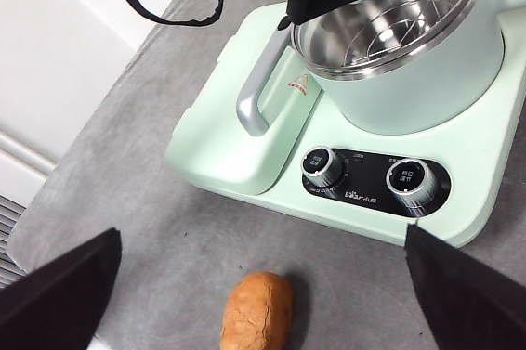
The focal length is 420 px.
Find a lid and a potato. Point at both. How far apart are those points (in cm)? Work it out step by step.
Lid: pixel (363, 39), depth ≈ 36.8 cm
Potato: pixel (258, 310), depth ≈ 36.1 cm
Gap across the image ≈ 25.2 cm
Depth gap = 36.8 − 36.1 = 0.7 cm
Total distance = √(gap across the image² + depth gap²) = √(25.2² + 0.7²) = 25.2 cm
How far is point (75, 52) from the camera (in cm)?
154.3
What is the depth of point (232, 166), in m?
0.421
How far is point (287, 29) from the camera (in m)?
0.427
